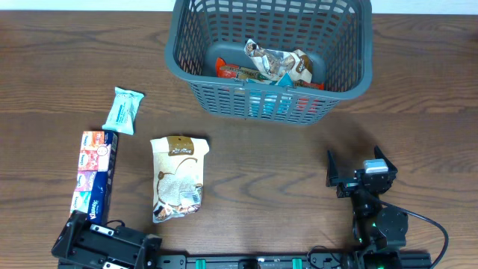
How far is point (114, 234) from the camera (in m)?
0.510
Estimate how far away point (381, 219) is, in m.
0.602
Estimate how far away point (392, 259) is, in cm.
64.4
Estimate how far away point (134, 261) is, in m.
0.517
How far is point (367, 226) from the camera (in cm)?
64.3
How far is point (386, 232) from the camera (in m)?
0.592
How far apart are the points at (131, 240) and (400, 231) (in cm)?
45.1
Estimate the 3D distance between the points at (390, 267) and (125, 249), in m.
0.476
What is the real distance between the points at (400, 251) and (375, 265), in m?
0.063
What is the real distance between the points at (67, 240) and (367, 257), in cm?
52.3
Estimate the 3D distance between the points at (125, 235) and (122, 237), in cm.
0.7
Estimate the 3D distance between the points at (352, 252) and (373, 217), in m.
0.144
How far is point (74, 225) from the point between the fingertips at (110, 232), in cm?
4.5
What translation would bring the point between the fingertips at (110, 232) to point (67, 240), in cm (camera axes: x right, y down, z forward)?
-5.8, 1.3, 0.4
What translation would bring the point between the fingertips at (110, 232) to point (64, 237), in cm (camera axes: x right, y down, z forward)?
-6.4, 1.0, 0.8
